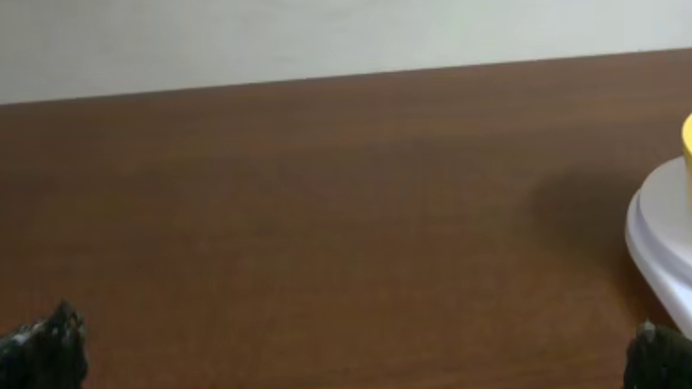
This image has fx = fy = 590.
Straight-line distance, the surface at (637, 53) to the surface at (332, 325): 0.48 meters.
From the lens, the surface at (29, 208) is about 0.45 meters away.
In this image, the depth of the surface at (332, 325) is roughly 0.33 meters.
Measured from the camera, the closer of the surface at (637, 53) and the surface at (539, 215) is the surface at (539, 215).
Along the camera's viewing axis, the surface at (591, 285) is 0.34 meters out.
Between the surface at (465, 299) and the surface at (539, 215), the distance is 0.10 meters.
